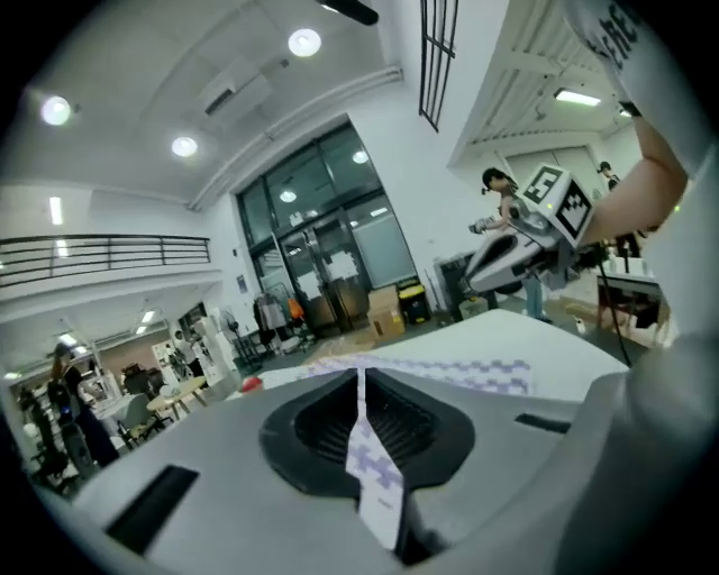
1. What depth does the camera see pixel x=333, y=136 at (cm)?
347.8 centimeters.
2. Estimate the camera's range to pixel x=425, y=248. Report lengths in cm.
328.6 centimeters.
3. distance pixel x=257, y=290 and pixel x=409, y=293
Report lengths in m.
3.937 meters.
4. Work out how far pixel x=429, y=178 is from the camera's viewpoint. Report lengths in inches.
118.7 inches.
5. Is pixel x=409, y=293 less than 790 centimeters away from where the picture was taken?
Yes.
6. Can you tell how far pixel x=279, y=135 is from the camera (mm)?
3147 millimeters.
